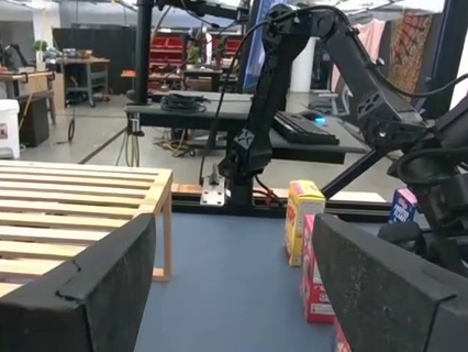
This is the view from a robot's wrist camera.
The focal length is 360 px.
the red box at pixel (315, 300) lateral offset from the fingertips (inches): 5.1 to the right
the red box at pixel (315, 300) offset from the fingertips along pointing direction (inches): 10.3
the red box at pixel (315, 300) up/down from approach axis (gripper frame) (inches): 10.0 down
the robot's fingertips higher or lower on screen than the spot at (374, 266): higher
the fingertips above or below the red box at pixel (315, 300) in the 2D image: above
